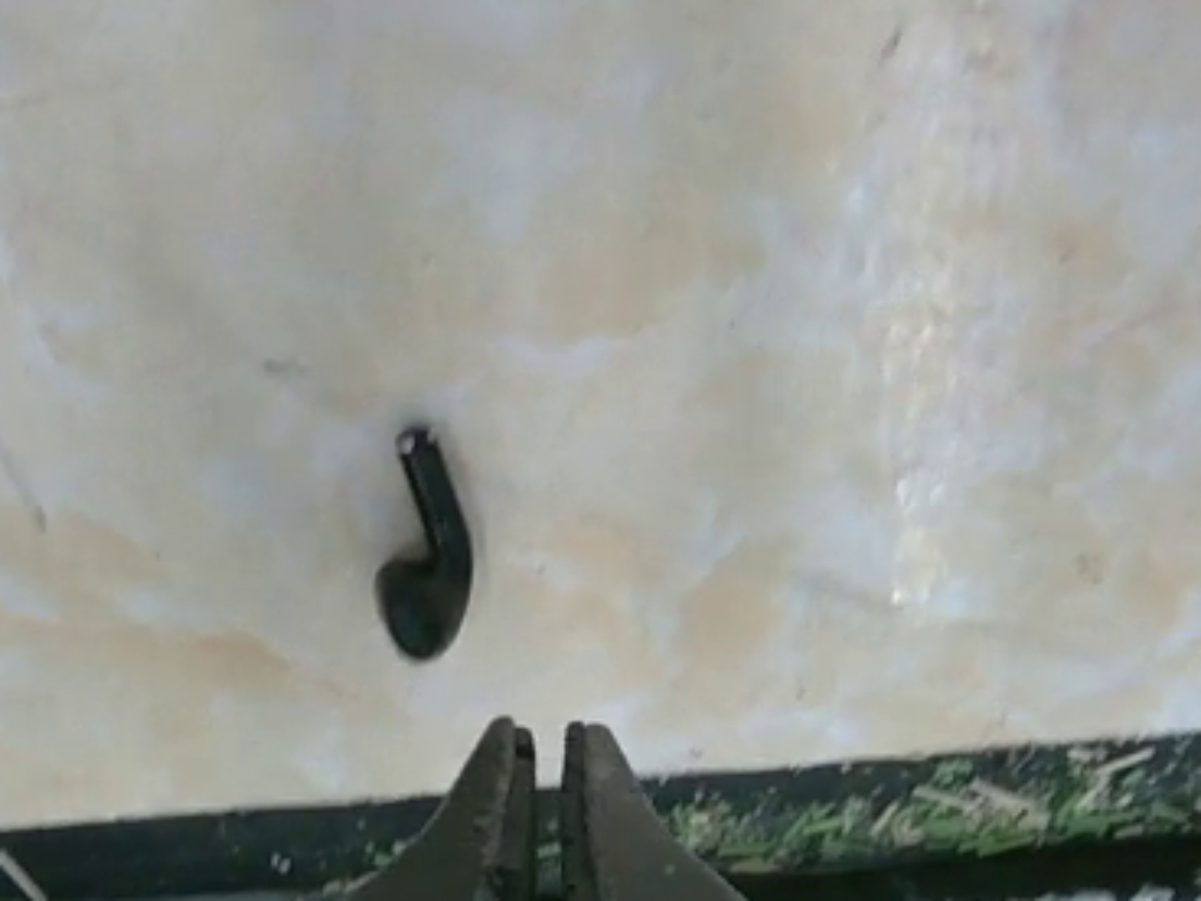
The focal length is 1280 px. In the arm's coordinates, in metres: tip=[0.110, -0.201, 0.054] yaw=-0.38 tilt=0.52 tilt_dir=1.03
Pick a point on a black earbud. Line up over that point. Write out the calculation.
Black earbud: pixel (419, 585)
Going straight down, the gripper lands at: (526, 607)
Offset right in the picture: about -0.016 m
Offset up in the picture: about 0.004 m
Picture right, in the arm's axes = (cos(yaw), sin(yaw)) = (cos(-0.38), sin(-0.38)) = (0.929, -0.371)
Picture up, in the arm's axes = (-sin(yaw), cos(yaw)) = (0.371, 0.929)
Move = offset right * picture right + offset up * picture up = -0.016 * (0.929, -0.371) + 0.004 * (0.371, 0.929) = (-0.013, 0.010) m
Goal = tip + move = (0.110, -0.201) + (-0.013, 0.010) = (0.097, -0.191) m
Length of the move = sqrt((-0.013)^2 + 0.010^2) = 0.016 m
Already lined up (within 0.02 m)? 0.016 < 0.02, so yes
